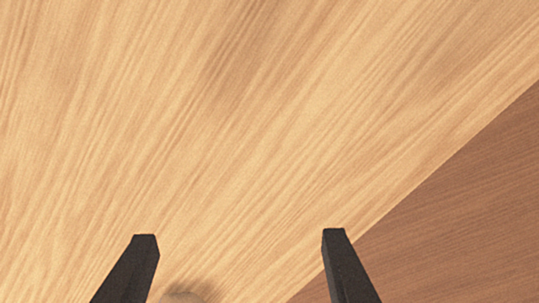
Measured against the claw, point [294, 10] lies right.
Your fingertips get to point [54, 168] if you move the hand 8.7 centimetres to the left, 0.6 centimetres up and 4.2 centimetres forward.
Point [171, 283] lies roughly 10.5 centimetres from the fingertips.
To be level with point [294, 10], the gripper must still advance 4.2 centimetres.
